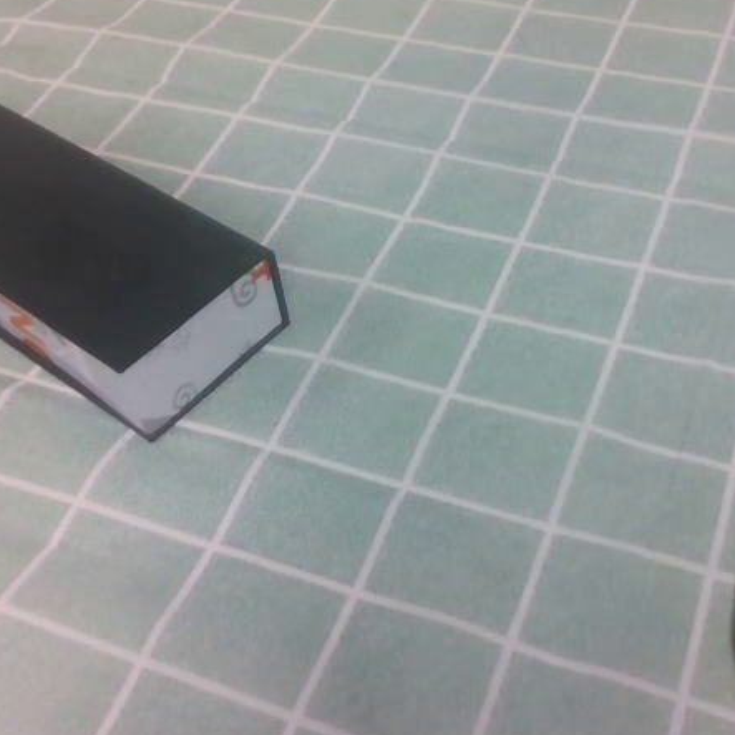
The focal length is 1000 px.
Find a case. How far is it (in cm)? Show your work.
Location: (78, 249)
Endpoints: (13, 348), (131, 176)
Apparent size = √((131 − 13)² + (348 − 176)²) = 209 px
True size ≈ 7.6 cm
Depth = focal length × true size / apparent size = 1000 × 7.6 / 209 = 36.4 cm
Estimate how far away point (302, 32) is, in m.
0.501
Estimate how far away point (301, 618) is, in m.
0.299
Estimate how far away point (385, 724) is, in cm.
27.8
